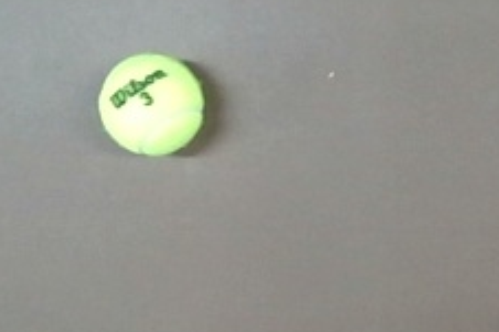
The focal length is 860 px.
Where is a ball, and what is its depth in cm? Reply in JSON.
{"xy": [150, 102], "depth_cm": 55.7}
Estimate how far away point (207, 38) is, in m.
0.607
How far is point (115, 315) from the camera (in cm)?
64.3
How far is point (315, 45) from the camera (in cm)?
60.3
